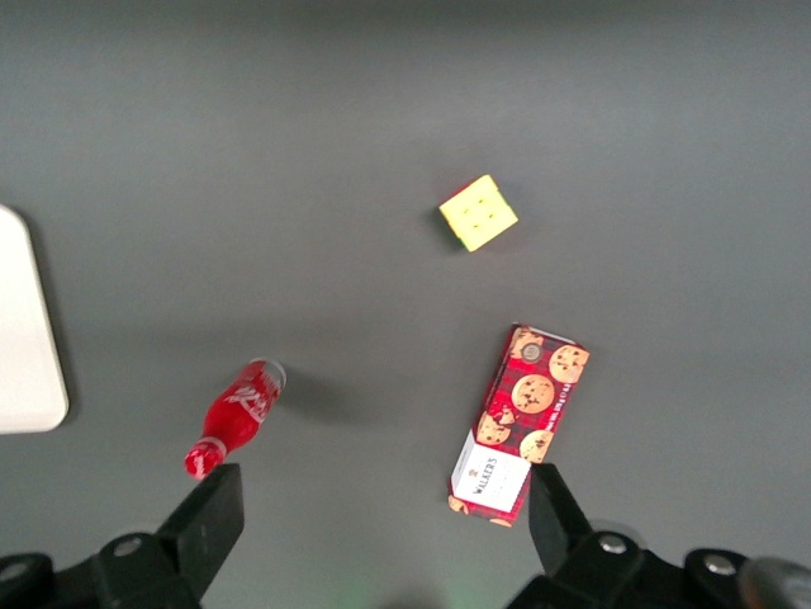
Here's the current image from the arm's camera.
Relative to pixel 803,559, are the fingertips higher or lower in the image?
The fingertips are higher in the image.

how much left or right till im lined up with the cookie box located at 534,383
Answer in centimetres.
For the cookie box located at 534,383: 14.6 cm to the right.

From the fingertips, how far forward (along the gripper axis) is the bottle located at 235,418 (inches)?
Estimated 11.7 in.

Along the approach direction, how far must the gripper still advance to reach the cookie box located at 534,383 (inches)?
Estimated 15.4 in.

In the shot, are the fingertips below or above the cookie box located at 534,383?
The fingertips appear below the cookie box located at 534,383 in the shot.

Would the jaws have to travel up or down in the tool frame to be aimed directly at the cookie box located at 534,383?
For pointing at the cookie box located at 534,383, the required vertical shift in the gripper's own frame is down.

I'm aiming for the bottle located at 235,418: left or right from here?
Confirmed: left.

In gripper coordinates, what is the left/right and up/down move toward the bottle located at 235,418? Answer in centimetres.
The alignment correction needed for the bottle located at 235,418 in the gripper frame is 15.9 cm to the left and 9.3 cm down.

